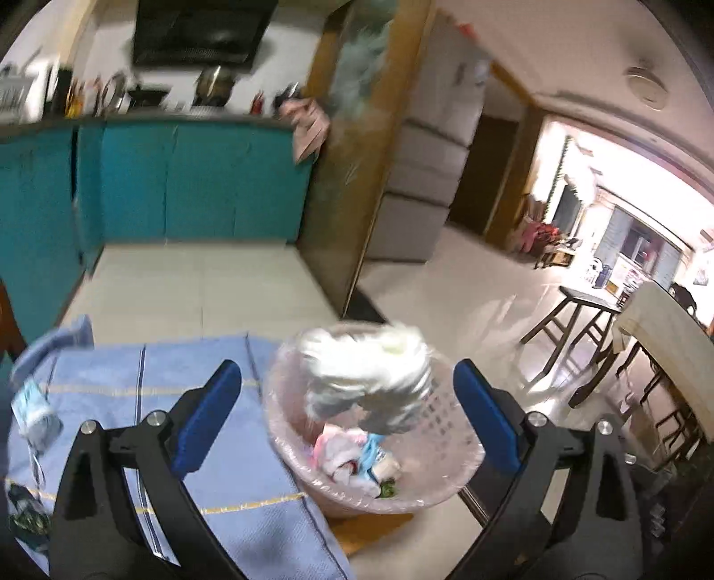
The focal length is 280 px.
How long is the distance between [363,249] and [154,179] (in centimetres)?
119.4

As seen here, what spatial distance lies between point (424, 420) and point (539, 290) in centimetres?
292.5

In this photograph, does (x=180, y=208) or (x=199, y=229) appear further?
(x=199, y=229)

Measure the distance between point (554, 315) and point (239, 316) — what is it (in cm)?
170.6

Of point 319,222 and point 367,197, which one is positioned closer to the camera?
point 367,197

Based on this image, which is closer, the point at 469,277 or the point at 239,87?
the point at 239,87

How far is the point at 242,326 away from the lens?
41.30 inches

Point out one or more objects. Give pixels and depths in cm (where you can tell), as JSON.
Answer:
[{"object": "blue cloth", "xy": [156, 370], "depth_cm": 29.3}, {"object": "wood-framed glass door", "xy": [357, 156]}, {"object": "pink mesh waste basket", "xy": [451, 428]}, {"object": "covered dining table", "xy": [660, 321]}, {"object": "dark green packet", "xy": [24, 512]}, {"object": "pale blue wrapper", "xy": [33, 408]}]

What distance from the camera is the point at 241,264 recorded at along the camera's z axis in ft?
4.737

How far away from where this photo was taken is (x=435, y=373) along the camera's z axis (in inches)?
15.51

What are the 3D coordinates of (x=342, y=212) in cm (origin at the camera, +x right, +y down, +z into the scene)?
(-1.4, -34.4, 122.1)

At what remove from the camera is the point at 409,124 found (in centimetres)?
142.7

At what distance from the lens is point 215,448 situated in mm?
236

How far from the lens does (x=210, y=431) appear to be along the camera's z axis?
0.256 ft

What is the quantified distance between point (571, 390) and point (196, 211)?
2.491m

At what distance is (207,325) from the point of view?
3.249 feet

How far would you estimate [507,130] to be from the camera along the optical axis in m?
3.218

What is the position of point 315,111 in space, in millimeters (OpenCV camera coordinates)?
(-176, -1006, 1335)
